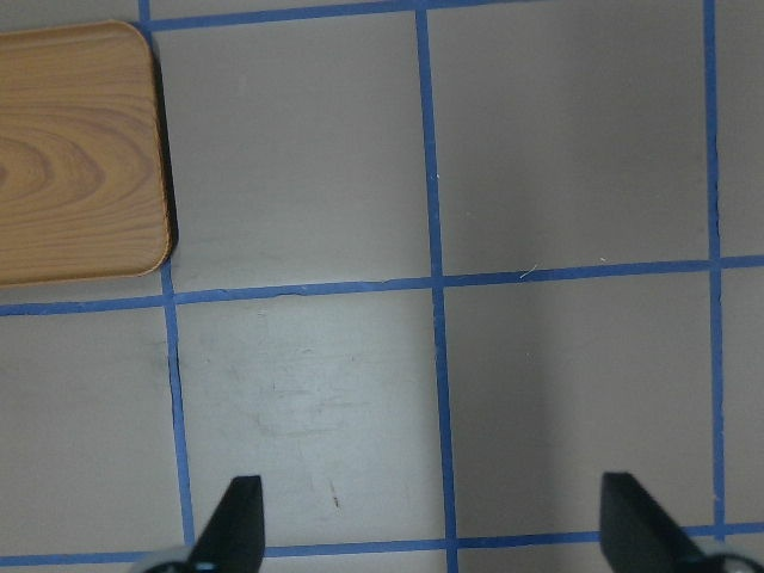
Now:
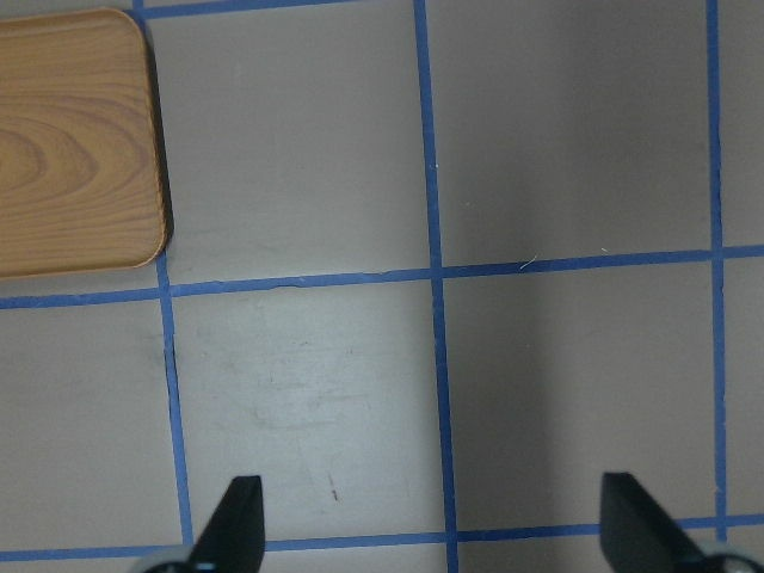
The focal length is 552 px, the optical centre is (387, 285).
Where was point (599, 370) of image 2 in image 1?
[599, 379]
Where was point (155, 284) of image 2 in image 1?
[160, 292]
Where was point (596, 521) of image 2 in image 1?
[596, 527]
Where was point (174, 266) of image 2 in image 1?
[179, 274]
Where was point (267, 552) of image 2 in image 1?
[268, 556]
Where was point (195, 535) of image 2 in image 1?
[196, 537]
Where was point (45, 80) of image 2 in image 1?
[53, 91]
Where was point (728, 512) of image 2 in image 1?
[727, 520]
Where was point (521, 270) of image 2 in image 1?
[520, 279]
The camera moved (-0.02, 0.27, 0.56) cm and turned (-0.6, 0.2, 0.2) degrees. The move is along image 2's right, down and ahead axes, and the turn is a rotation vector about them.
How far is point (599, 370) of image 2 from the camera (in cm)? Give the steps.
Same point in image 1: (599, 379)
Lens distortion: small
Corrected for the turn = (599, 379) rotated by (0.6, -0.2, -0.2) degrees = (597, 372)
Parallax in x = 597 - 599 = -2 px, too small to triangulate
Estimated depth ~ 48.6 cm
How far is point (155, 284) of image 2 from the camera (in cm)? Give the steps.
Same point in image 1: (160, 292)
Lens distortion: small
Corrected for the turn = (160, 292) rotated by (0.6, -0.2, -0.2) degrees = (158, 287)
Parallax in x = 158 - 155 = 3 px, too small to triangulate
Estimated depth ~ 49.2 cm
